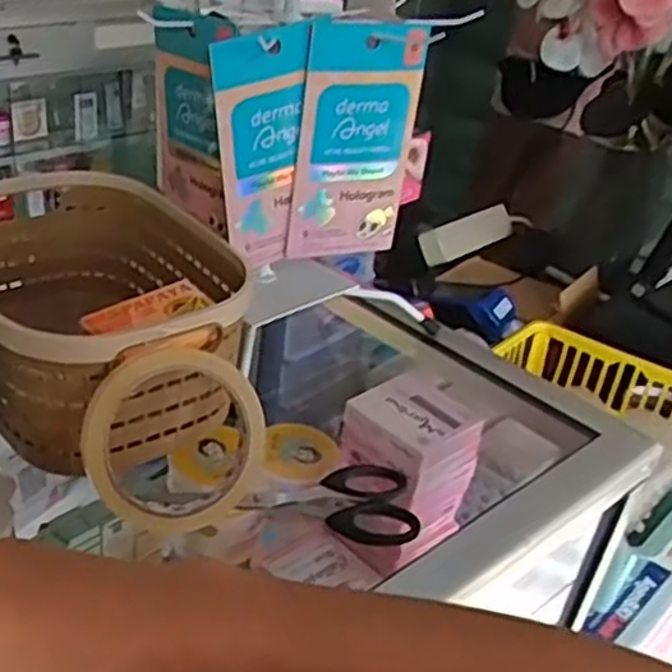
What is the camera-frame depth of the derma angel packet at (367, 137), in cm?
51.5
